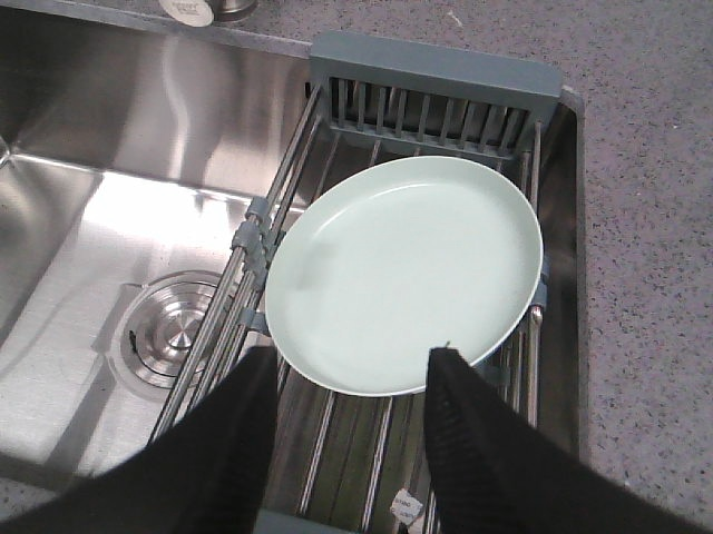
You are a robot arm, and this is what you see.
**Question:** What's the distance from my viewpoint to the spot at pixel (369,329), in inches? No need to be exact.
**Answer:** 14 inches.

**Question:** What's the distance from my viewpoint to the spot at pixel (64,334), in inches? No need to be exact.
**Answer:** 21 inches.

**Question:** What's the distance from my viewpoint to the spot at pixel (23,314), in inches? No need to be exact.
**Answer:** 21 inches.

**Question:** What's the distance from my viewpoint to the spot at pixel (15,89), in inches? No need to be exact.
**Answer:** 21 inches.

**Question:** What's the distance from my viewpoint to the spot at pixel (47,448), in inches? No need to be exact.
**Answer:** 18 inches.

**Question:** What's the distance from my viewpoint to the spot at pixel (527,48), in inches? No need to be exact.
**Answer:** 17 inches.

